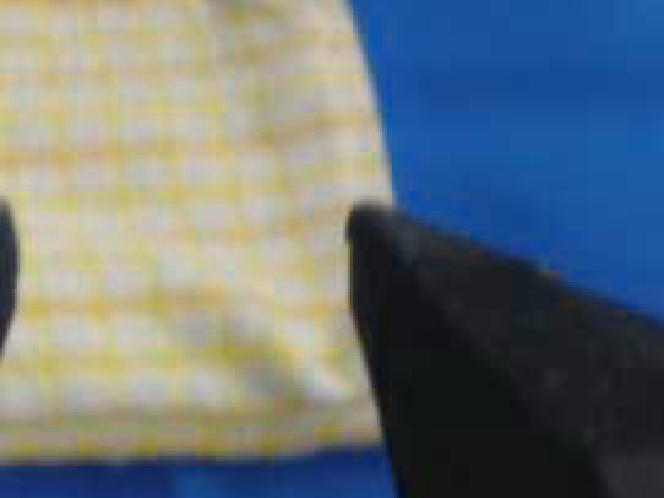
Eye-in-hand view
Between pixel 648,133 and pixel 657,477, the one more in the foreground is pixel 657,477.
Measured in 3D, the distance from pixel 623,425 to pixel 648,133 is 0.33 metres.
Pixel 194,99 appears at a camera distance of 0.40 metres.
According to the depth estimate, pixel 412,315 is 0.14 metres from the camera.
